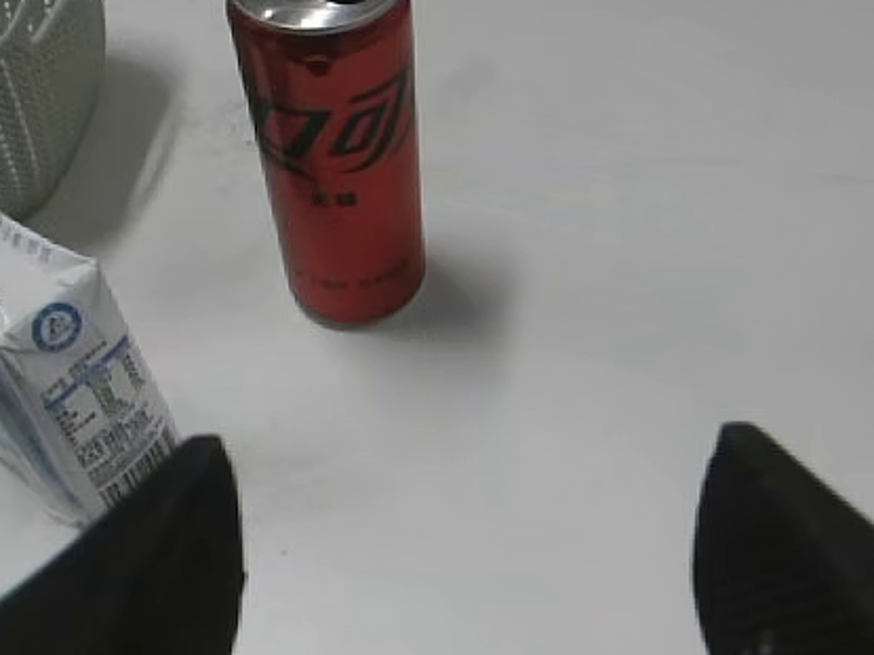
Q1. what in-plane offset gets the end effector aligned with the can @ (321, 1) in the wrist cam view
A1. Left by 0.039m; up by 0.029m

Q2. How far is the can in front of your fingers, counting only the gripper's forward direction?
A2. 0.204m

